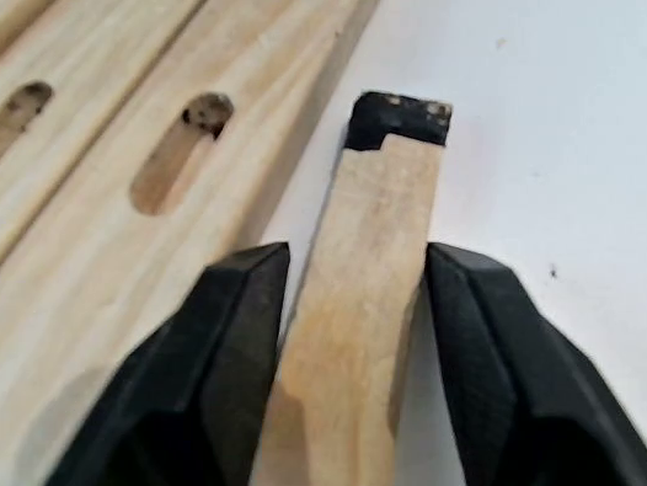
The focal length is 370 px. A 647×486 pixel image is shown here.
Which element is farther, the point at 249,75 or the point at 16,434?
the point at 249,75

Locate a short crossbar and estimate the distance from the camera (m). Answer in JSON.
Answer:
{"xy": [392, 169], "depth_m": 0.103}

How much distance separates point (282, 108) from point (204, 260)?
48mm

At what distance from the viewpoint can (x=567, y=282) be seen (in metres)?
0.101

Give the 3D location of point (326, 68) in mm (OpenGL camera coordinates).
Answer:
(1, 54, -116)

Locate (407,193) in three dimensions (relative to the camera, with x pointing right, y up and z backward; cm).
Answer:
(2.3, 1.3, -10.0)

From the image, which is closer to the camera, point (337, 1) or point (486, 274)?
point (486, 274)

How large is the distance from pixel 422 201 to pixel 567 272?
0.047m

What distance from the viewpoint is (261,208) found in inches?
4.17

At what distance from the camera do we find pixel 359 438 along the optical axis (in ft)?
0.254

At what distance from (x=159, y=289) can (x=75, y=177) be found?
0.134 feet

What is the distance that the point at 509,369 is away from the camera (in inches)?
2.18

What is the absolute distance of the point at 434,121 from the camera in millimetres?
107

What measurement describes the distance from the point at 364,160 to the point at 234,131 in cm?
3.7

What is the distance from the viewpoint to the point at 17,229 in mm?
96

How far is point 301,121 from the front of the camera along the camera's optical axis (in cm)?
11.2

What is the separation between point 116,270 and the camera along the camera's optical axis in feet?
0.301
